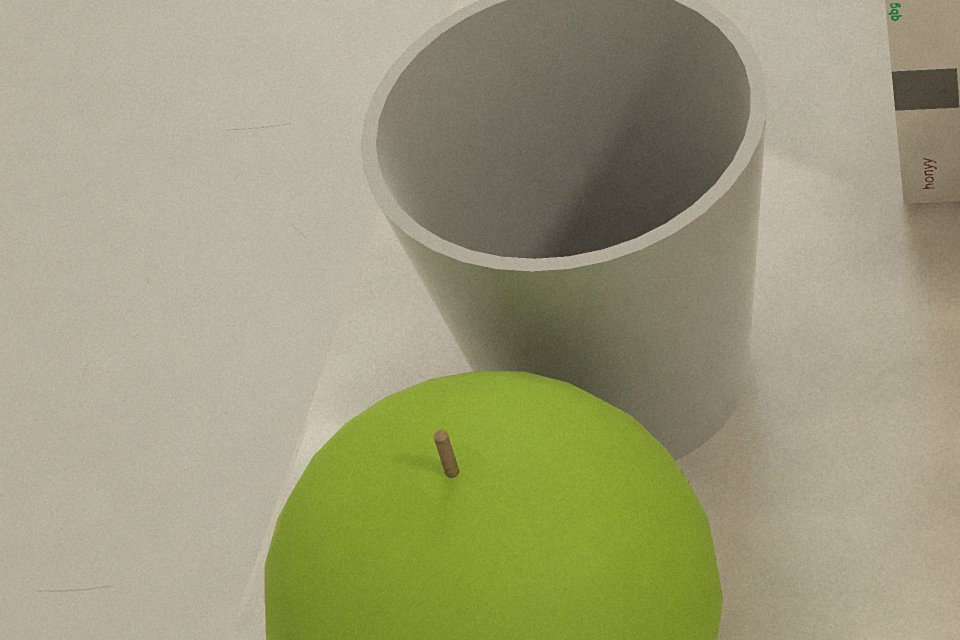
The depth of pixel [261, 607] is 530 millimetres.
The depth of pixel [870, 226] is 565 millimetres.
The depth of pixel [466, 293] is 487 millimetres.
